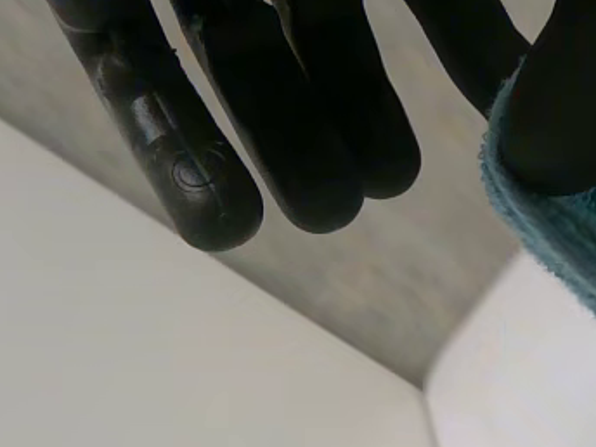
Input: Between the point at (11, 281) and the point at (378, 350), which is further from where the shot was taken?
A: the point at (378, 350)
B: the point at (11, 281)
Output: A
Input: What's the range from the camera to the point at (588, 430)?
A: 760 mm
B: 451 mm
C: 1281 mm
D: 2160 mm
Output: B
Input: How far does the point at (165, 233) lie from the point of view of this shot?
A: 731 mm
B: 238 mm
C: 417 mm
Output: A
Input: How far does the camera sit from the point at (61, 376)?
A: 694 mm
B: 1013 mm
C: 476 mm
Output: C
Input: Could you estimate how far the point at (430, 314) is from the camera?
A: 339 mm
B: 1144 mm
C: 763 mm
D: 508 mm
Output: C
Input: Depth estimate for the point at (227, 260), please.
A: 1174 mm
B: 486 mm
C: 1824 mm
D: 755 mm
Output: D
